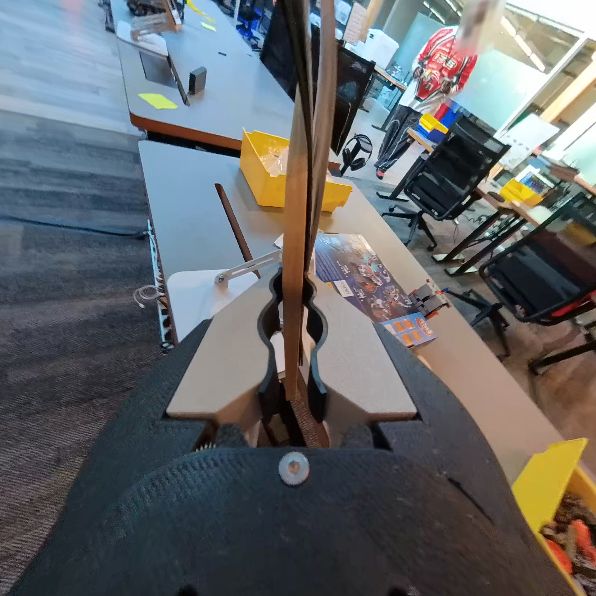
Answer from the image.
(1) Depth estimate for pixel (361, 307), please.
[A] 0.49 meters
[B] 1.05 meters
Solution: A
(2) Is pixel (436, 231) nearer the camera than pixel (462, 124), or is it the reverse?
[A] pixel (436, 231)
[B] pixel (462, 124)
Solution: B
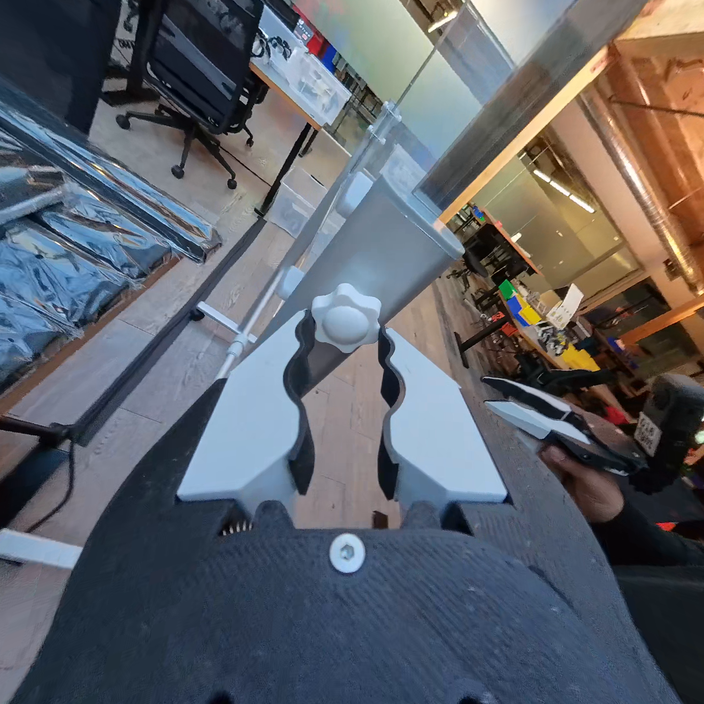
(3) Depth estimate for pixel (194, 399), please.
[A] 3.14 meters
[B] 1.93 meters
[C] 1.18 meters
[D] 5.10 meters
Solution: C
(4) Is pixel (261, 38) nearer the camera than pixel (59, 300), or is it the reverse?
[A] pixel (59, 300)
[B] pixel (261, 38)
Solution: A
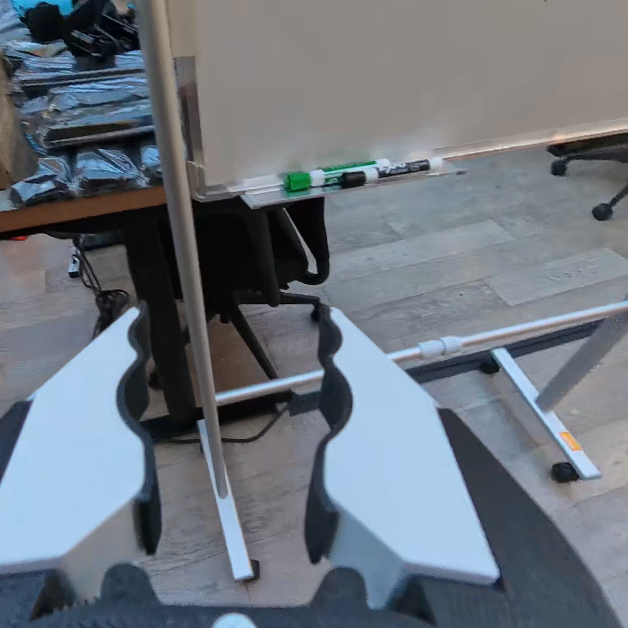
(5) Depth estimate for pixel (565, 273), please.
[A] 2.92 meters
[B] 1.92 meters
Solution: B
(6) Is pixel (424, 384) nearer the camera than pixel (101, 187), or is it the reverse?
[A] pixel (101, 187)
[B] pixel (424, 384)
Solution: A
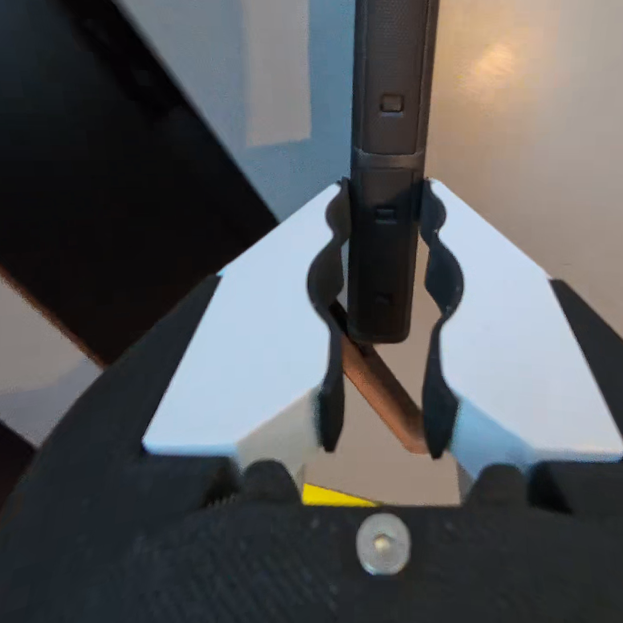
(7) Depth estimate for pixel (126, 3), please.
[A] 0.08 meters
[B] 0.16 meters
Solution: B
(8) Is pixel (66, 172) nearer the camera than pixel (321, 329), or is it the reverse?
[A] pixel (66, 172)
[B] pixel (321, 329)
Solution: B
